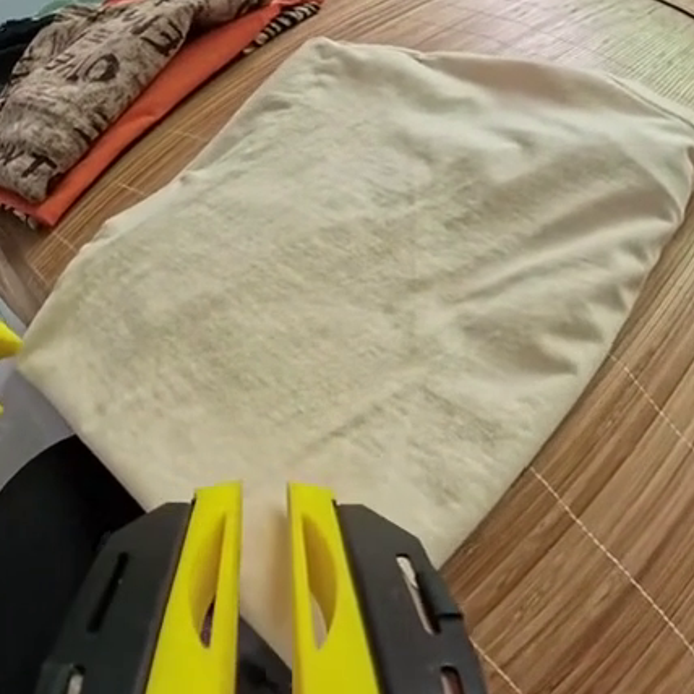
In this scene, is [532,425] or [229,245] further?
[229,245]

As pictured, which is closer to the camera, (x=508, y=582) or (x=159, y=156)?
(x=508, y=582)

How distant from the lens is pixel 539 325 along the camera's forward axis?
0.207m

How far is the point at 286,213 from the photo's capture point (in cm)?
26.7

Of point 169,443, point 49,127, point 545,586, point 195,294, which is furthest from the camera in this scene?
point 49,127

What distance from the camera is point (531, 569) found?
161mm

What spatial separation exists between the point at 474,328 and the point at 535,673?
0.151m

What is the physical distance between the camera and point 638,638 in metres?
0.139

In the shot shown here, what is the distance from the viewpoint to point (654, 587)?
149 mm

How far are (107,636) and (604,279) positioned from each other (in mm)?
243

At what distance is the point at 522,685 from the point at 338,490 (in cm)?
11.2

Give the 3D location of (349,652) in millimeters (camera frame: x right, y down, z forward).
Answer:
(2, 50, 63)

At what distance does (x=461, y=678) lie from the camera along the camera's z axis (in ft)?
0.198

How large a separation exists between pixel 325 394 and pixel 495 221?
13.2 cm

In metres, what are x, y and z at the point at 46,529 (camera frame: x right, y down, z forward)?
(-0.176, 0.096, 0.209)

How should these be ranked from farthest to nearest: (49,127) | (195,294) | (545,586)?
(49,127) > (195,294) > (545,586)

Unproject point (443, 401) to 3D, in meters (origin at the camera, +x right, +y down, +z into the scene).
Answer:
(0.042, 0.022, 0.196)

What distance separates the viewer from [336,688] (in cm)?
5.6

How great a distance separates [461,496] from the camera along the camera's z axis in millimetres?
173

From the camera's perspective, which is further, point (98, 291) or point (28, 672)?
point (98, 291)

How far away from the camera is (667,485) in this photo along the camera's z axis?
17.0 cm

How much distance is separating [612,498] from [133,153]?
0.429 metres

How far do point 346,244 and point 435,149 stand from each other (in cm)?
9.0
